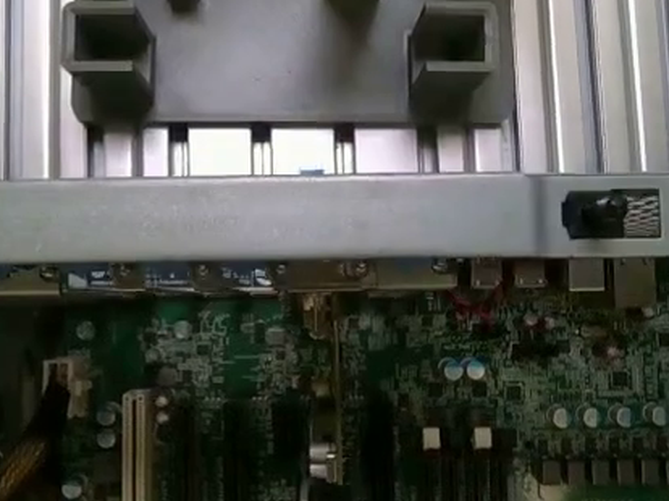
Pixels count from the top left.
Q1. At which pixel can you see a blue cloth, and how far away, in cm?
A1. Not in view.

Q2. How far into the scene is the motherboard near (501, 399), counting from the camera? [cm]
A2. 27.5 cm.

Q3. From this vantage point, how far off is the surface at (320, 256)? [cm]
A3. 12.5 cm.

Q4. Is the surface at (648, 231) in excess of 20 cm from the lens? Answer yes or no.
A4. No.

